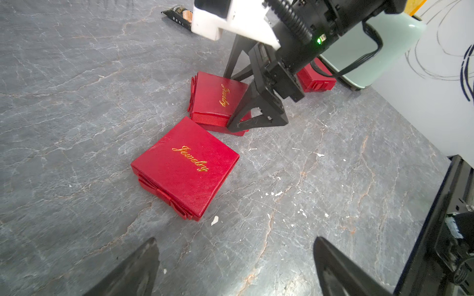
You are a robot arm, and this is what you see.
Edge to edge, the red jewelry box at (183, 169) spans 3 inches.
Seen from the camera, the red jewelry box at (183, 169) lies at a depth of 7 inches.
